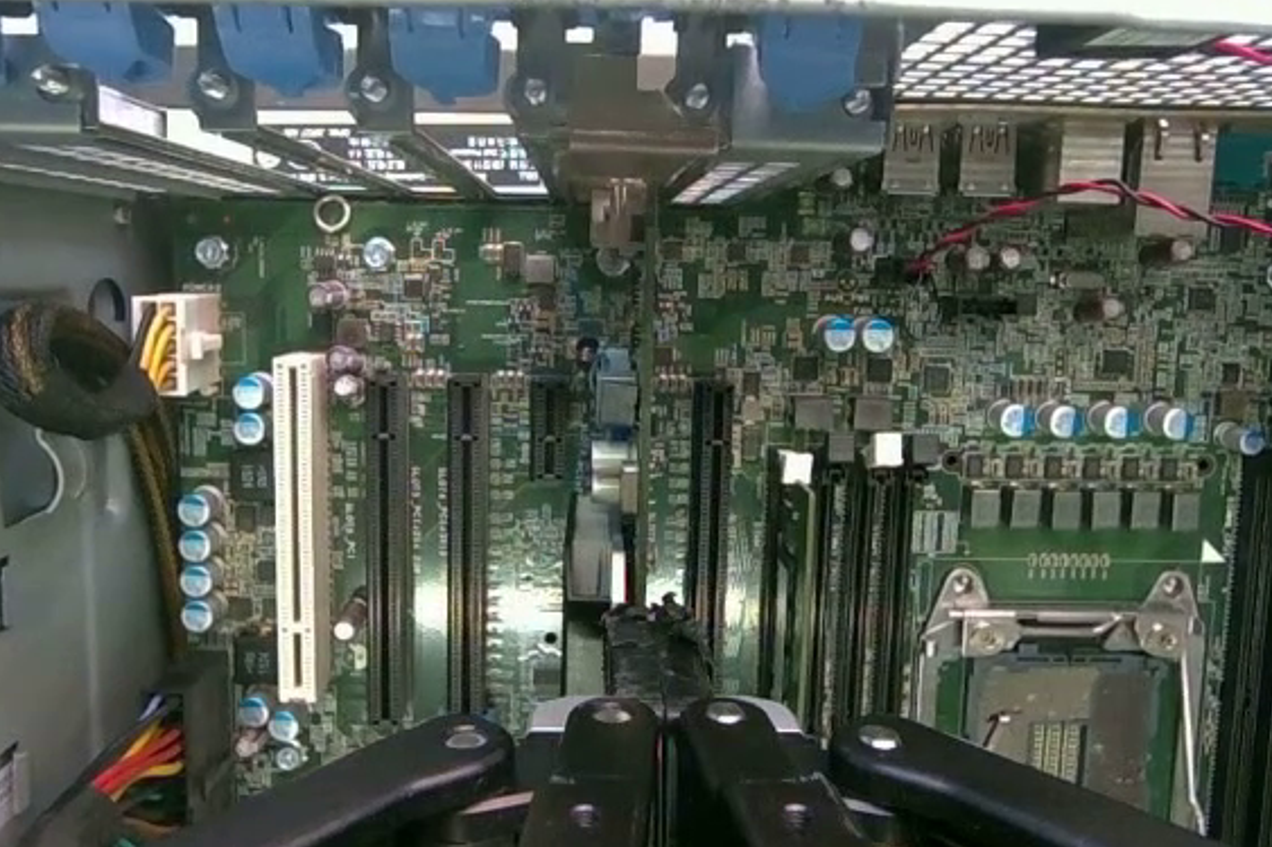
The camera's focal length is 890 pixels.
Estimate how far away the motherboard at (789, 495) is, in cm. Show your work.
Real span ~ 27.3 cm
Endpoints: (183, 472), (1239, 513)
Span in pixels = sqrt((1239 - 183)**2 + (513 - 472)**2) = 1057 px
Distance from the camera = focal length * real span / span in pixels = 890 * 27.3 / 1057 = 23.0 cm
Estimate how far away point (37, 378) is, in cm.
16.0
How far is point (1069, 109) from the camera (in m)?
0.18
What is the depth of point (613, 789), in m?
0.09
